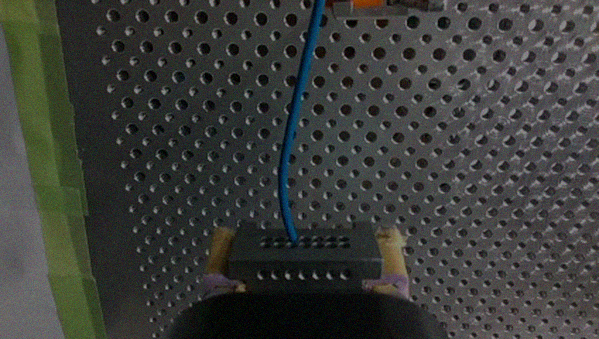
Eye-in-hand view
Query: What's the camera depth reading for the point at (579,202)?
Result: It's about 32.1 centimeters away.
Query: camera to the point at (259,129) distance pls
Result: Maybe 31.2 centimeters.
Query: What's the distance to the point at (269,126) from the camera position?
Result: Close to 31.0 centimeters.
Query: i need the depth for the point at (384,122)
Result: About 31.1 centimeters.
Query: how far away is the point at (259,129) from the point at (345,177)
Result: Straight line: 7.6 centimeters.
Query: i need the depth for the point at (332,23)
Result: It's roughly 27.7 centimeters from the lens.
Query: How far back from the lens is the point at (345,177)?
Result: It's roughly 32.8 centimeters from the lens.
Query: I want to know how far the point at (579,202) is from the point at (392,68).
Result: Somewhere around 17.6 centimeters.
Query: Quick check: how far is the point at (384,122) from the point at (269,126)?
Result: The distance is about 8.5 centimeters.
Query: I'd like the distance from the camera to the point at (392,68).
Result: That's 29.5 centimeters.
